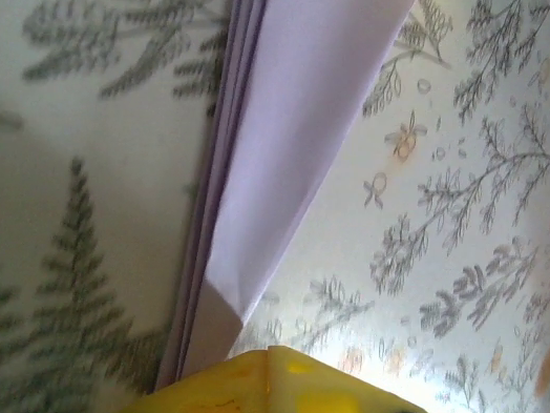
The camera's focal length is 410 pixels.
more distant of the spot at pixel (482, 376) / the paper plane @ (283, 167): The spot at pixel (482, 376)
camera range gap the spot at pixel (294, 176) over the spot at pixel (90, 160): 26 millimetres
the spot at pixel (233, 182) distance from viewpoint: 80 millimetres
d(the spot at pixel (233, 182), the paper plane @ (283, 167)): 12 millimetres
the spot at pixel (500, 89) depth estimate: 147 millimetres
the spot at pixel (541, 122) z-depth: 178 millimetres
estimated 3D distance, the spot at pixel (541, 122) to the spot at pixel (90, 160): 185 millimetres
